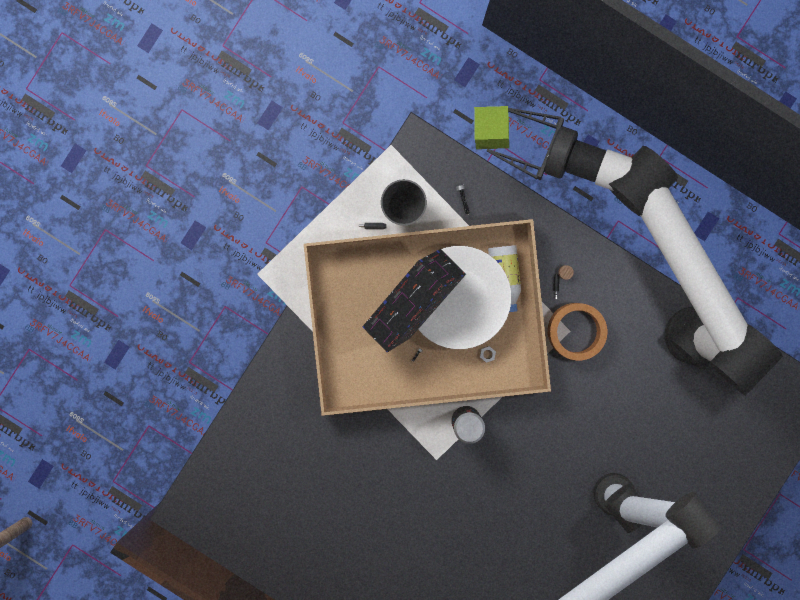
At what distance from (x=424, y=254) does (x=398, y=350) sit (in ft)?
0.582

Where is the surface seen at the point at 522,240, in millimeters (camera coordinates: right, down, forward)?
(218, -106, 2530)

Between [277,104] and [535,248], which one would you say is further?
[277,104]

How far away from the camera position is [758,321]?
3213 millimetres

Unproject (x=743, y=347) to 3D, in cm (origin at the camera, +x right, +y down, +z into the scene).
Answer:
(53.9, 7.5, 223.0)

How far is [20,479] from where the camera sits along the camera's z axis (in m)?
3.224

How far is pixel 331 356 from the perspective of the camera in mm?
2535

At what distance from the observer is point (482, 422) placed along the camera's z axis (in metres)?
2.406

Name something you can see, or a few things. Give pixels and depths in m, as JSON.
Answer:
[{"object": "can", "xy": [468, 424], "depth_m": 2.405}]

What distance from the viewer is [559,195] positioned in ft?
10.532

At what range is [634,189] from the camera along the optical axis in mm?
2260

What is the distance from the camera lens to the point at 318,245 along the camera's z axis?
2.495 meters

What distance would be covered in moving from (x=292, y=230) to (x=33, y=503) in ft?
2.806

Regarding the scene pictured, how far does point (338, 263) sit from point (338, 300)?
6.6 centimetres

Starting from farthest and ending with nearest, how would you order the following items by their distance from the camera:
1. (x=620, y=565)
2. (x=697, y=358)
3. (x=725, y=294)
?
(x=697, y=358) → (x=725, y=294) → (x=620, y=565)

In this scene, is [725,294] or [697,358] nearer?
[725,294]

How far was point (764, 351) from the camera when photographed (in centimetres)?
222.3

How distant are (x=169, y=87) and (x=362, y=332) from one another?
38.40 inches
